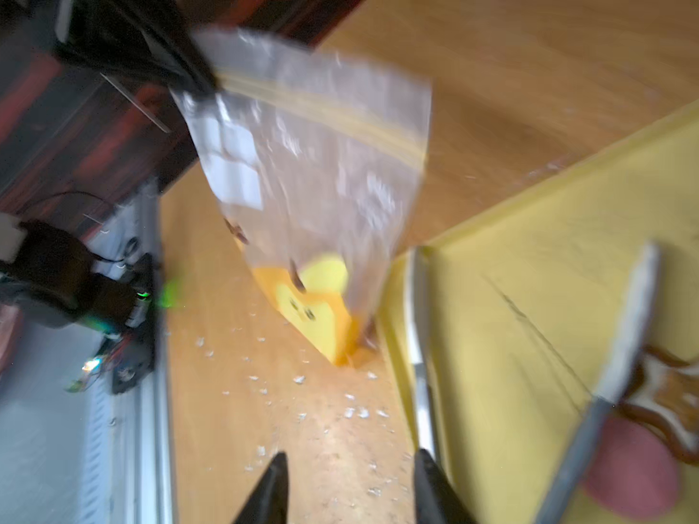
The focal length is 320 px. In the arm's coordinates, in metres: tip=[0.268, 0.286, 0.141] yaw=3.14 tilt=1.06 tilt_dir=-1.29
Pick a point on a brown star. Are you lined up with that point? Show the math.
Brown star: at (693, 403)
Spot straight below the gripper: (440, 479)
Offset right in the picture ≈ 0.122 m
Offset up in the picture ≈ 0.027 m
Picture right, in the arm's axes = (cos(yaw), sin(yaw)) = (cos(3.14), sin(3.14)) = (-1.000, 0.002)
Picture up, in the arm's axes = (-sin(yaw), cos(yaw)) = (-0.002, -1.000)
Move = offset right * picture right + offset up * picture up = 0.122 * (-1.000, 0.002) + 0.027 * (-0.002, -1.000) = (-0.122, -0.027) m
Goal = tip + move = (0.268, 0.286) + (-0.122, -0.027) = (0.146, 0.259) m
Distance to move = sqrt((-0.122)^2 + (-0.027)^2) = 0.125 m
Lined up (within 0.02 m)? 0.125 >= 0.02, so no
